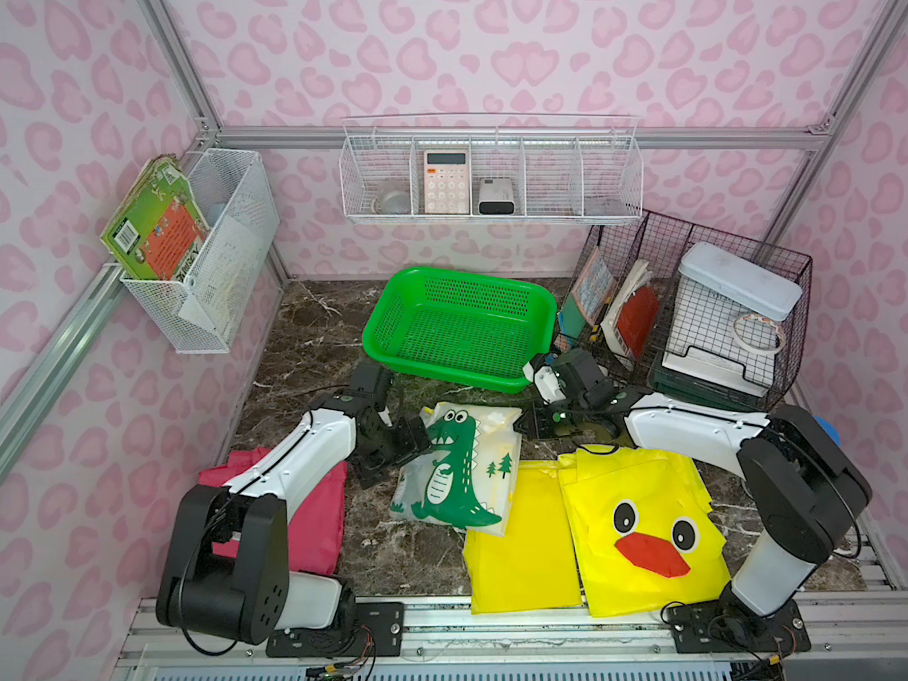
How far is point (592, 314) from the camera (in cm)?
109.9
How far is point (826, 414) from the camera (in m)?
1.021
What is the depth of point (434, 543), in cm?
83.5
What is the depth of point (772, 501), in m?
0.479
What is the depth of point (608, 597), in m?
0.778
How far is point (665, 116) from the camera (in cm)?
96.4
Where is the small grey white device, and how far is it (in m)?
(496, 197), 0.927 m
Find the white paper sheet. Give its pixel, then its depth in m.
(219, 290), 0.837 m
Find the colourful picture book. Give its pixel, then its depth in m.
(594, 288), 1.105 m
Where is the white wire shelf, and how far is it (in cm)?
(422, 167), 95.0 cm
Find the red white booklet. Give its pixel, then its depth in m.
(628, 327), 1.033 m
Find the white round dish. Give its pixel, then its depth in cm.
(395, 202), 94.5 cm
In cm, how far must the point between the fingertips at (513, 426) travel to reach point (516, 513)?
14.6
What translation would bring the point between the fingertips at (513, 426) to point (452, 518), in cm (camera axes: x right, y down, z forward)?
-10.5, 13.9, -6.9
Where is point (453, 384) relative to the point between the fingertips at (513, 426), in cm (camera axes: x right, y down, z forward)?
-12.1, -5.7, 14.0
